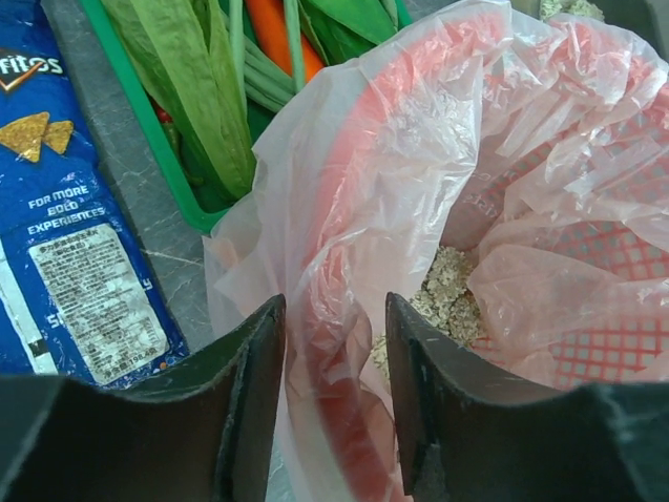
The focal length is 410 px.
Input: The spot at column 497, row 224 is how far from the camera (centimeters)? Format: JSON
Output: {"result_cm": 30.3}
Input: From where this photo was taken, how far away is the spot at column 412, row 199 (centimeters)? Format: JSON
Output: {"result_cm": 15.4}
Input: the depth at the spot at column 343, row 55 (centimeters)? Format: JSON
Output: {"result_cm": 32.3}
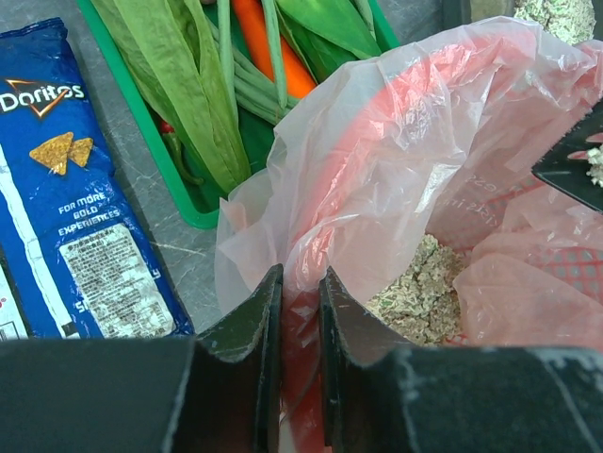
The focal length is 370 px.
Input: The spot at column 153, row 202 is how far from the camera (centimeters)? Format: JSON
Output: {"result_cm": 33.2}
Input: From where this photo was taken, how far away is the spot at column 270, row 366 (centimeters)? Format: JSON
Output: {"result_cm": 8.1}
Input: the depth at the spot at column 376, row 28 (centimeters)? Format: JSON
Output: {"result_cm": 34.7}
